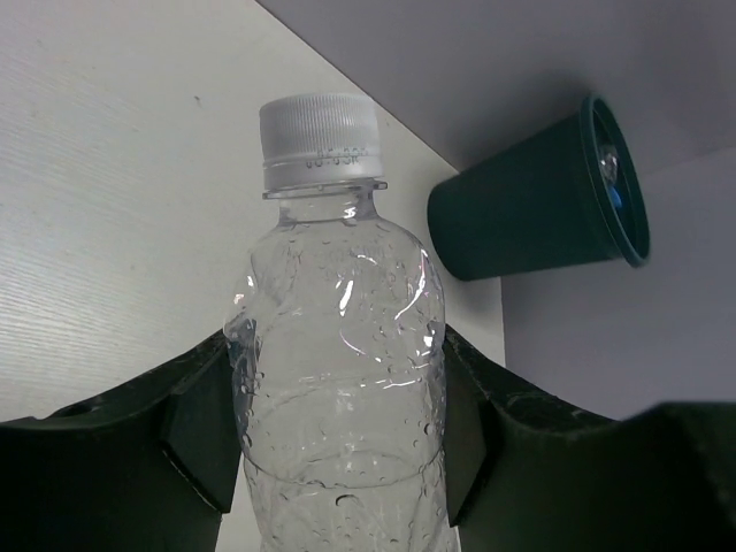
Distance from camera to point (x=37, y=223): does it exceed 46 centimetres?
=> No
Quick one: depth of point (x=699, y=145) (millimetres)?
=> 688
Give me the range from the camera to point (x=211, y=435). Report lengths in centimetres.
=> 10.1
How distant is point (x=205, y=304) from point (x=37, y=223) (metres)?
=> 0.133
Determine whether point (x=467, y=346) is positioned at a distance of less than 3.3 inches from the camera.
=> No
